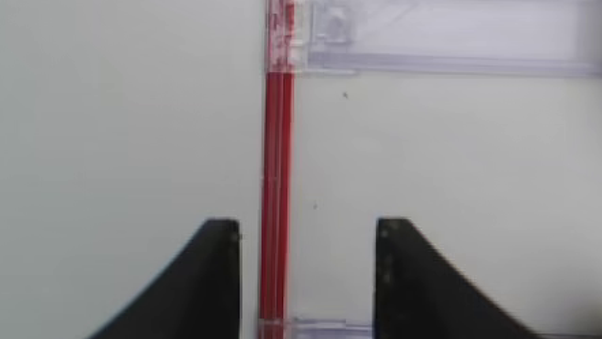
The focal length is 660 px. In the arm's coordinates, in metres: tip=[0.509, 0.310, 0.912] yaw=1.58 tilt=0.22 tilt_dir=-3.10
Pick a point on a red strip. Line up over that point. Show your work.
Red strip: pixel (278, 90)
Going straight down, the gripper lands at: (305, 127)
Offset right in the image ≈ -0.010 m
Offset up in the image ≈ 0.014 m
Image right, in the arm's axes = (cos(yaw), sin(yaw)) = (cos(1.58), sin(1.58)) = (-0.009, 1.000)
Image up, in the arm's axes = (-sin(yaw), cos(yaw)) = (-1.000, -0.009)
Move = offset right × image right + offset up × image up = -0.010 × (-0.009, 1.000) + 0.014 × (-1.000, -0.009) = (-0.014, -0.010) m
New position = tip + move = (0.509, 0.310) + (-0.014, -0.010) = (0.495, 0.300) m
Distance to move = √((-0.014)² + (-0.010)²) = 0.017 m
Already lined up (within 0.02 m)? 0.017 < 0.02, so yes
